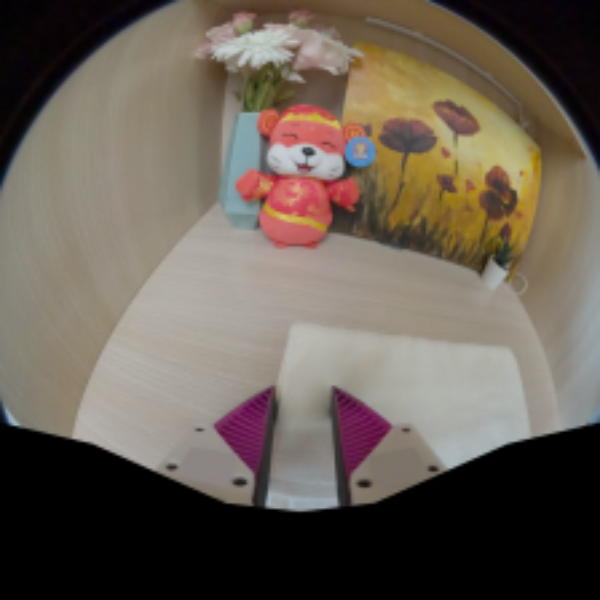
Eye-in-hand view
Range to pixel [435, 207] in inches? A rough figure will do. Just the number.
=> 14
Can you tell how far pixel [154, 467] is from the camera in inches? A rough figure will do. Just the number.
=> 5
Pixel [413, 121] vs pixel [464, 183], which is nearer the lens?
=> pixel [413, 121]
Let me know the depth of pixel [245, 215]. I need it in inches. A rough figure will do. Just the number.
=> 14
